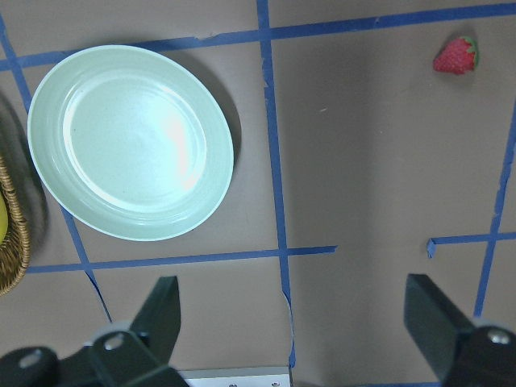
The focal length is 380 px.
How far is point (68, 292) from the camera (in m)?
0.47
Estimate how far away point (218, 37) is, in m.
0.34
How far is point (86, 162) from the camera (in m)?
0.39
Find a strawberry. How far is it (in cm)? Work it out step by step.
Location: (457, 60)
Opposite edges: (455, 39), (455, 74)
Apparent size = 74 - 39 = 35 px
Actual size ≈ 2.9 cm
Depth = focal length × actual size / apparent size = 380 × 2.9 / 35 = 31.5 cm
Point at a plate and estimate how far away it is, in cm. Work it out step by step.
Location: (131, 145)
Opposite edges: (54, 67), (206, 218)
Apparent size = √((206 - 54)² + (218 - 67)²) = 214 px
Actual size ≈ 19.5 cm
Depth = focal length × actual size / apparent size = 380 × 19.5 / 214 = 34.6 cm
